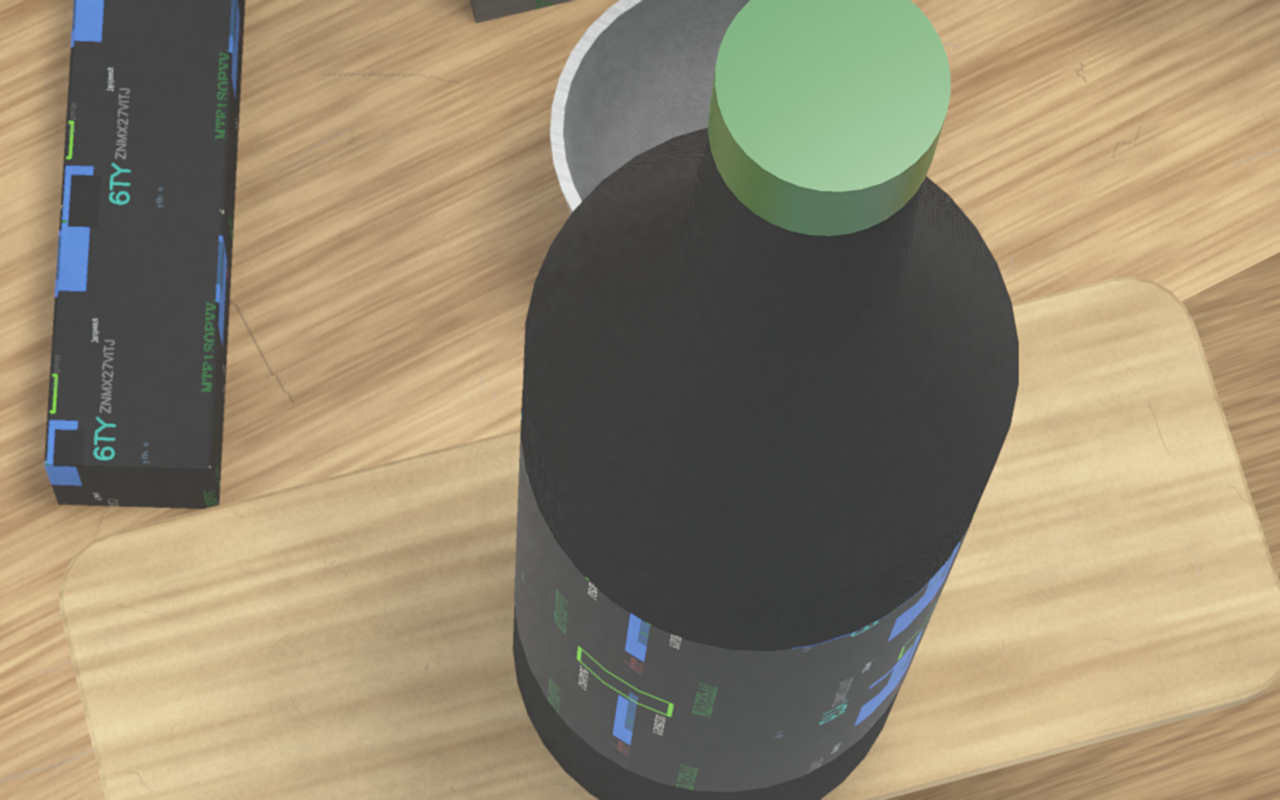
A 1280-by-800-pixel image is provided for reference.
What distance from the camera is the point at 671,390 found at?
0.61 meters

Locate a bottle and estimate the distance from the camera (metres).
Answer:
(757,420), 0.608 metres

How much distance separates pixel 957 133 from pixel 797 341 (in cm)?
53.2

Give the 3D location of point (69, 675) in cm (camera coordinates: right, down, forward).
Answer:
(-14.3, 6.9, 106.5)

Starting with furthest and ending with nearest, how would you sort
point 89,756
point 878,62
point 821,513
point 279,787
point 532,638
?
point 89,756
point 279,787
point 532,638
point 821,513
point 878,62

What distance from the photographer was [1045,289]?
1.10m

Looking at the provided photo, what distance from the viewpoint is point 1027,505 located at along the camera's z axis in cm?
83.8

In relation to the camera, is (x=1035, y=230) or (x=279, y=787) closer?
(x=279, y=787)

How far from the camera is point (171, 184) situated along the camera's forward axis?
1062 mm

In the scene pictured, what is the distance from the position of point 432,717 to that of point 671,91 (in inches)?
11.43

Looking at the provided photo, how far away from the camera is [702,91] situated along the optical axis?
1.07 meters

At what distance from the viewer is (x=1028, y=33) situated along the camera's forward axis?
112.5 cm

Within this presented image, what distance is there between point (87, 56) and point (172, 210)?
0.153ft

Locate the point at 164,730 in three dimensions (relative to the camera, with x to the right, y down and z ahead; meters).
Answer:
(-0.091, 0.064, 0.818)

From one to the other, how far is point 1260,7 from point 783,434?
21.69 inches

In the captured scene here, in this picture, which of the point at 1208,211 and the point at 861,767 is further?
the point at 1208,211

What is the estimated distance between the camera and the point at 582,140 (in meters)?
1.04

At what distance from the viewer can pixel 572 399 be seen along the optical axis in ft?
2.08
